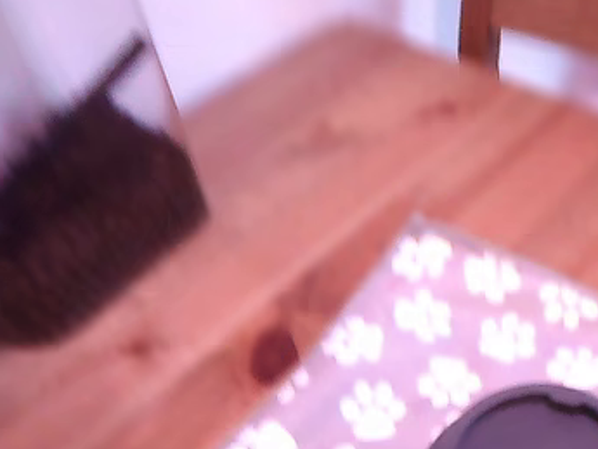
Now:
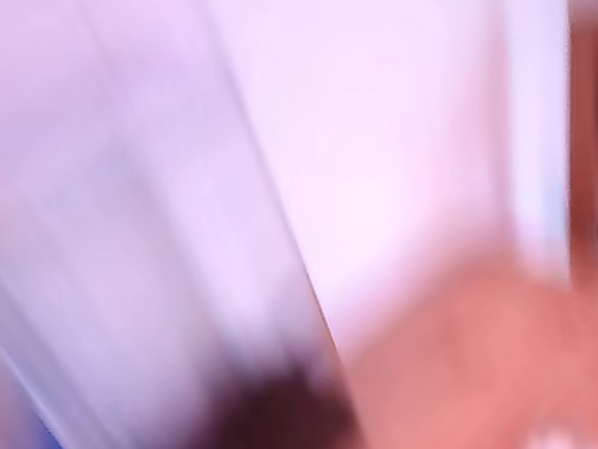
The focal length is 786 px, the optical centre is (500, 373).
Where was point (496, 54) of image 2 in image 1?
out of view
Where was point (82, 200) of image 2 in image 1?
out of view
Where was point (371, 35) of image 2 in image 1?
out of view
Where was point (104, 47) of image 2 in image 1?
out of view
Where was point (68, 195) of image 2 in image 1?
out of view
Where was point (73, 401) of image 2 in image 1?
out of view
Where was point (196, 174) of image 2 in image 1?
out of view
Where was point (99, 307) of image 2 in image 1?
out of view
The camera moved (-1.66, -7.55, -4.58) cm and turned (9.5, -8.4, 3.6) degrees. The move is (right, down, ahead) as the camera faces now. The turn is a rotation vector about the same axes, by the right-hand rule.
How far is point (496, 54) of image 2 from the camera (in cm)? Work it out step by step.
In image 1: out of view, so can't triangulate
Depth ≈ 73.7 cm
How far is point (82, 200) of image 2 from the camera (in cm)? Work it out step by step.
In image 1: out of view, so can't triangulate
Depth ≈ 45.6 cm
